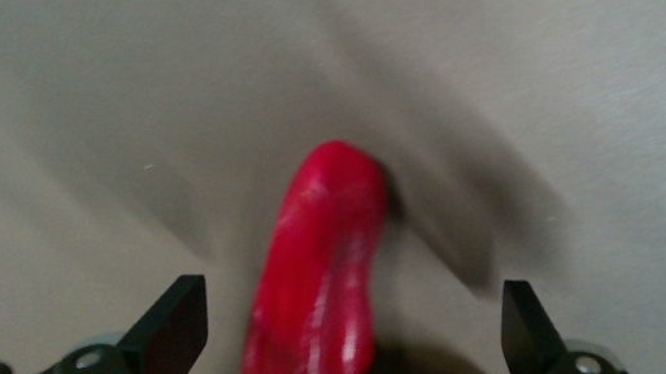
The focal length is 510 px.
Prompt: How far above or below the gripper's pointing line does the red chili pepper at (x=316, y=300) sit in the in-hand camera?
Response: Up: 17 mm.

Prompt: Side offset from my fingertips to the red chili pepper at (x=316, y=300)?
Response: Left: 8 mm.

